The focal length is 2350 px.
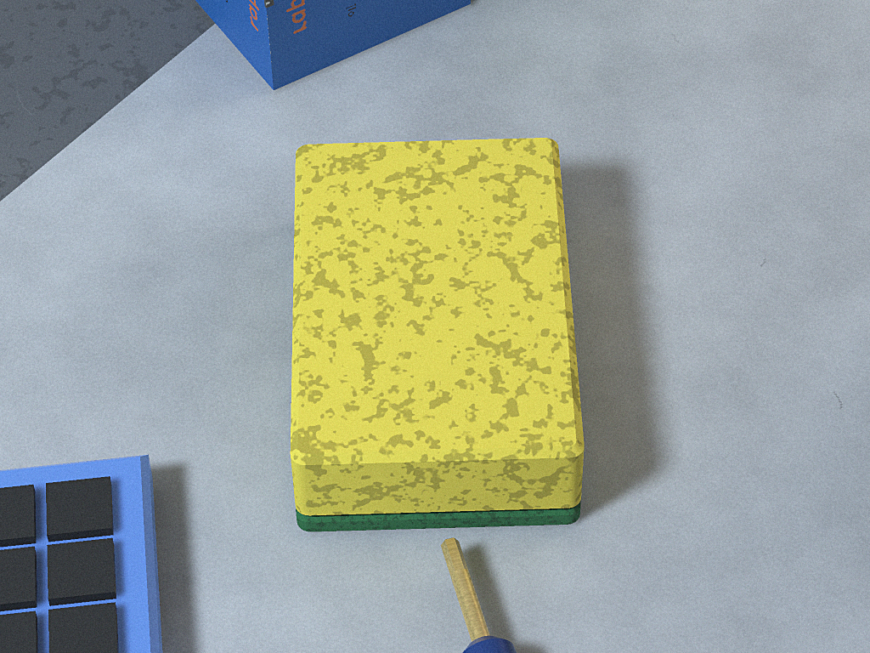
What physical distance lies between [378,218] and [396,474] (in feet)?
0.265

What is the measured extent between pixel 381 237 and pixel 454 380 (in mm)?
53

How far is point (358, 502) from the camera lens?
1.917 feet

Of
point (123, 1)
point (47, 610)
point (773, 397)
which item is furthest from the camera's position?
point (123, 1)

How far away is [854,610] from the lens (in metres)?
0.577

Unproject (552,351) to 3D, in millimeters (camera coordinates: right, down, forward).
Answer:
(30, 6, 592)

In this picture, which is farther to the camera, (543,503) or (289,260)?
(289,260)

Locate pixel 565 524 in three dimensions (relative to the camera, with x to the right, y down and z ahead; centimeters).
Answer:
(3.3, 5.0, 59.4)

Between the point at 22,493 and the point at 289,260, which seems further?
the point at 289,260

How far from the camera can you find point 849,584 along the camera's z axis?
582 millimetres

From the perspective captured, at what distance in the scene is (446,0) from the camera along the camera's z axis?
71.6 centimetres

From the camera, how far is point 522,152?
639 mm

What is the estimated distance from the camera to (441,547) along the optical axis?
0.591m

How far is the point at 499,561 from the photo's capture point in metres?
0.588

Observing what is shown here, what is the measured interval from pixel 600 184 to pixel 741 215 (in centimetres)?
4.1

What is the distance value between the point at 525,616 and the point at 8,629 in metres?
0.125

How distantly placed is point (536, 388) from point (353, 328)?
0.050 metres

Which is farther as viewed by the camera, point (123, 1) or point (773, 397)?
point (123, 1)

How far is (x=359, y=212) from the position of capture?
0.625m

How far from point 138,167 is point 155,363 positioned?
0.245 feet

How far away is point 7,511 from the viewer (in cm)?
57.9

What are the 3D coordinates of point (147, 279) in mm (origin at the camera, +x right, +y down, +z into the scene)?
(-80, -13, 652)

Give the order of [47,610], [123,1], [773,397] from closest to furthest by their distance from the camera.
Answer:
[47,610] → [773,397] → [123,1]
